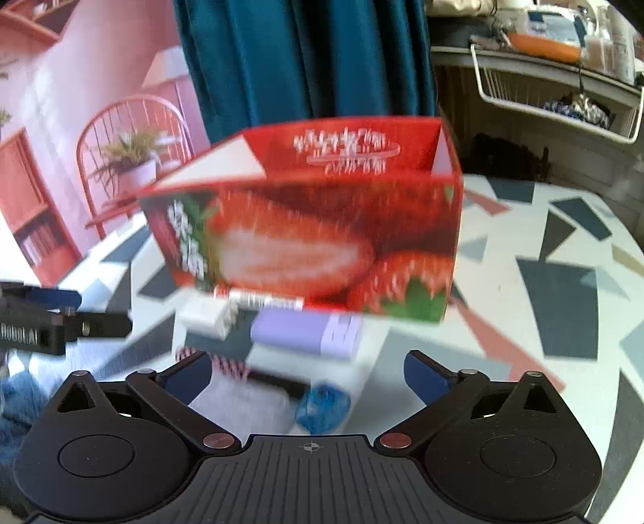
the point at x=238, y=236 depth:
25.2 centimetres
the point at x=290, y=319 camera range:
24.2 centimetres
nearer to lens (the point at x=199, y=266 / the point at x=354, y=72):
the point at x=199, y=266
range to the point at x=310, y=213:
21.1 centimetres
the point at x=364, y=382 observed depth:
20.9 centimetres
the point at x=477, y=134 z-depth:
76.8 centimetres
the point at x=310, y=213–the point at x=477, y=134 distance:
88.6 centimetres
